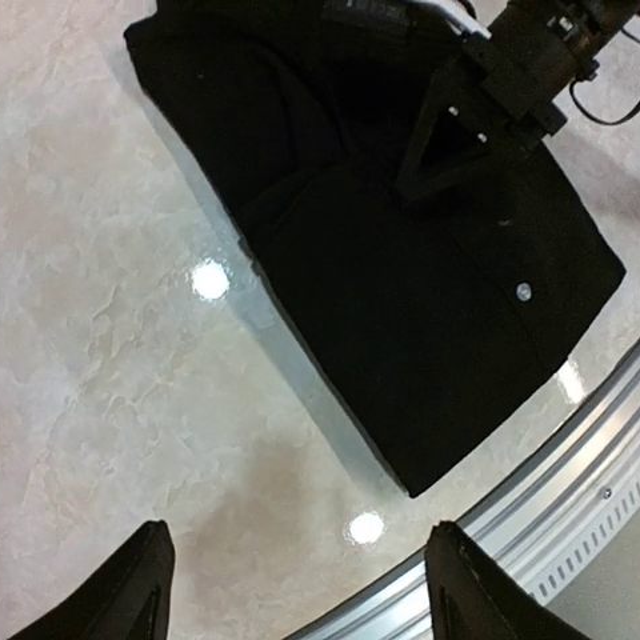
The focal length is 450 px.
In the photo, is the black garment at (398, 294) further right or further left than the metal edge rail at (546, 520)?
left
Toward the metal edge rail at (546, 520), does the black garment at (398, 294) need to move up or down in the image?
down
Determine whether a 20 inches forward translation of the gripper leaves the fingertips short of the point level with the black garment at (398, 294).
No.
